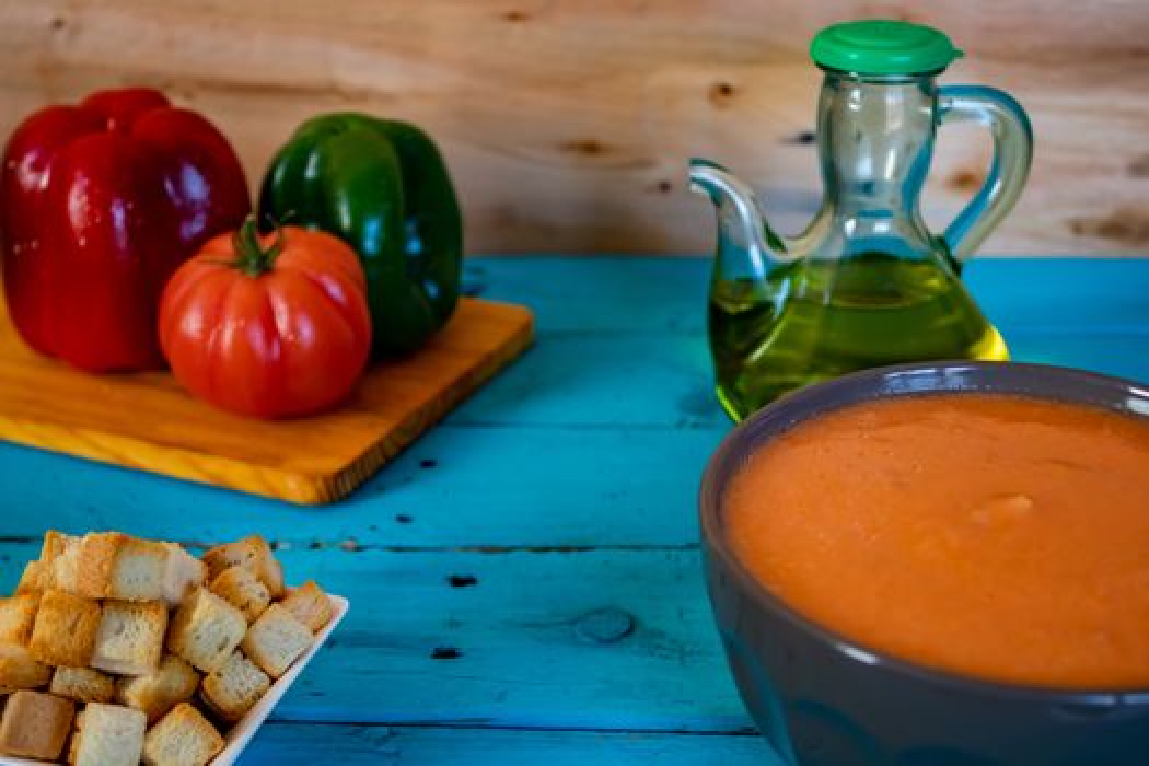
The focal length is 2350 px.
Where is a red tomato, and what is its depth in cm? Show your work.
Location: (268, 322)
Edges: (160, 329), (368, 314)
Span in pixels = √((368 - 160)² + (329 - 314)²) = 209 px
Real span ≈ 8.0 cm
Distance from the camera = focal length · real span / span in pixels = 2350 · 8.0 / 209 = 90.0 cm
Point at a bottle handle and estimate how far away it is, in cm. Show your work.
Location: (1001, 167)
Edges: (964, 261), (992, 88)
Span in pixels = √((992 - 964)² + (261 - 88)²) = 175 px
Real span ≈ 6.8 cm
Distance from the camera = focal length · real span / span in pixels = 2350 · 6.8 / 175 = 91.3 cm
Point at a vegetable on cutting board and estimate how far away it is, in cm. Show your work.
Location: (377, 215)
Edges: (314, 119), (445, 322)
Span in pixels = √((445 - 314)² + (322 - 119)²) = 242 px
Real span ≈ 10.0 cm
Distance from the camera = focal length · real span / span in pixels = 2350 · 10.0 / 242 = 97.1 cm
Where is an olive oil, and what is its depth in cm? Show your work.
Location: (839, 325)
Edges: (712, 342), (975, 305)
Span in pixels = √((975 - 712)² + (342 - 305)²) = 266 px
Real span ≈ 10.1 cm
Distance from the camera = focal length · real span / span in pixels = 2350 · 10.1 / 266 = 89.2 cm
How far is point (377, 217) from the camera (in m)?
0.959
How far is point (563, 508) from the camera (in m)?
0.867
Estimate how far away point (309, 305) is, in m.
0.898
